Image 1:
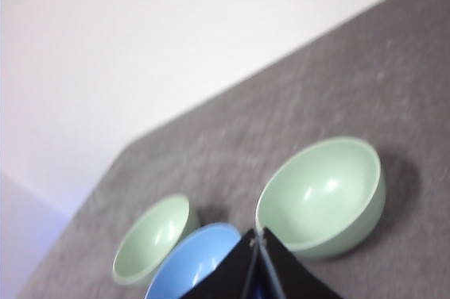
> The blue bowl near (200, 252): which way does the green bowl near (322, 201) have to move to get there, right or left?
left
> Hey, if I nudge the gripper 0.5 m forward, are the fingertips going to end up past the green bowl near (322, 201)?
yep
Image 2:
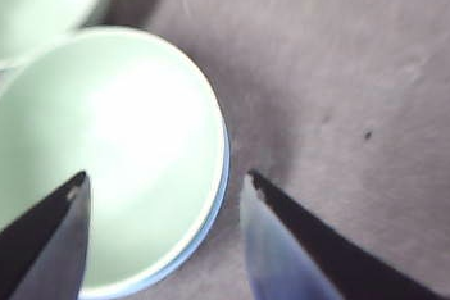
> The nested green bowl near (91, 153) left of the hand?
yep
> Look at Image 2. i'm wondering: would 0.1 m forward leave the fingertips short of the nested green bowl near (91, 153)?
yep
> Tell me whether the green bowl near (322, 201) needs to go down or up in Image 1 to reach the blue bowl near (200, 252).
down
